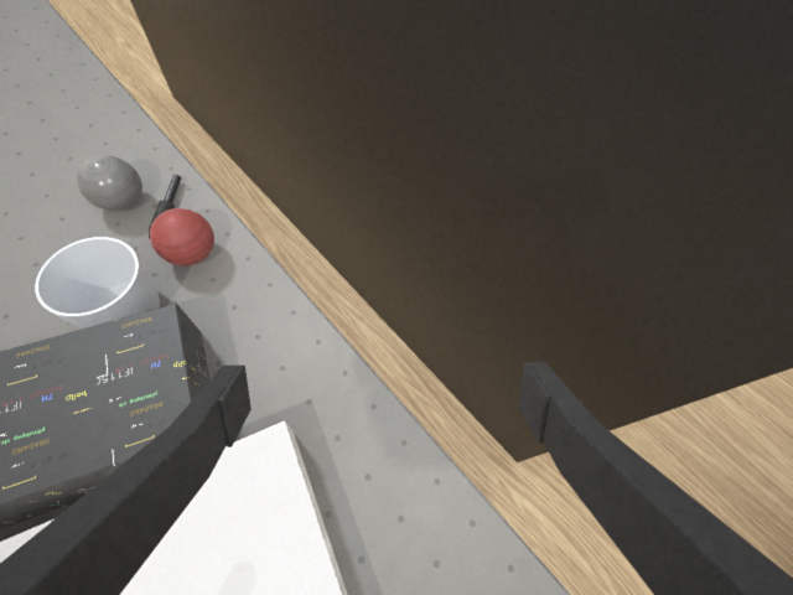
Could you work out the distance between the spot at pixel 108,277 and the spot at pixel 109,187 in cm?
6 centimetres
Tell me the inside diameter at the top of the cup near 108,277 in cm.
5 centimetres
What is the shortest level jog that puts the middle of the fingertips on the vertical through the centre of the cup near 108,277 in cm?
19 centimetres
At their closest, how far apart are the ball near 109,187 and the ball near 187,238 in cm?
4 centimetres
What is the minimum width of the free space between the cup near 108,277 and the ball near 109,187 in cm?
5 centimetres
